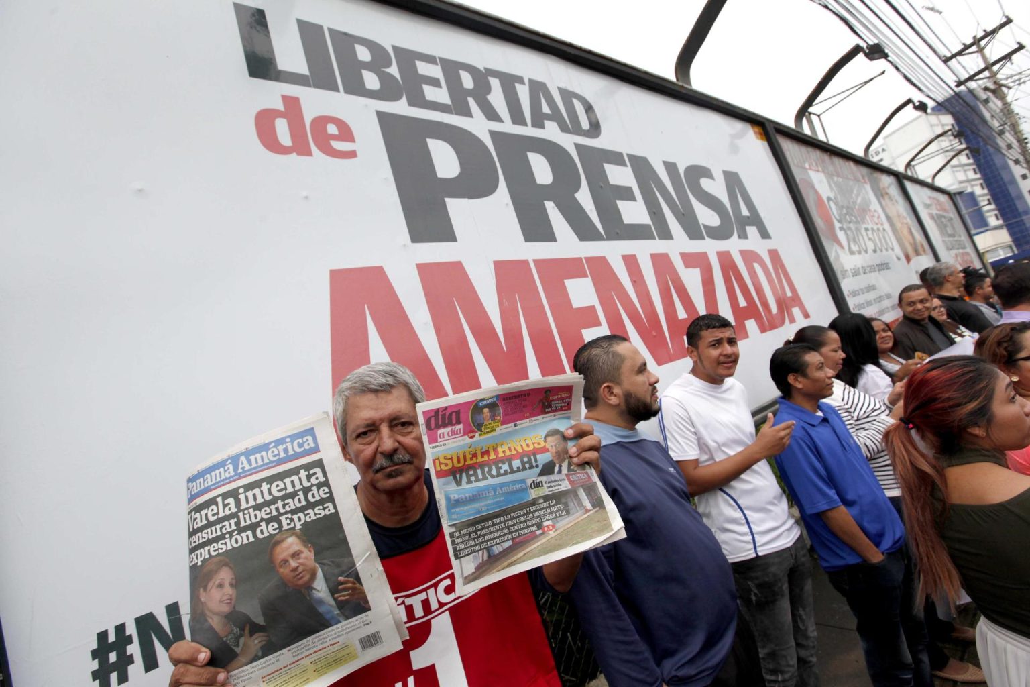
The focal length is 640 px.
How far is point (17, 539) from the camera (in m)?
1.434
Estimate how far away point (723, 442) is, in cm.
218.1
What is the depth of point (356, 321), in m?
1.937
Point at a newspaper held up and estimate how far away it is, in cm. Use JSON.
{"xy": [512, 480], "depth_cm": 139.4}
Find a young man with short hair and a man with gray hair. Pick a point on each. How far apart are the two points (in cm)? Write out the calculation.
Young man with short hair: pixel (918, 325), depth ≈ 367.9 cm
Man with gray hair: pixel (956, 296), depth ≈ 435.9 cm
Difference in the image plane ≈ 71.6 cm
Depth difference = 435.9 − 367.9 = 68.0 cm
Total distance = √(difference in the image plane² + depth difference²) = √(71.6² + 68.0²) = 98.7 cm
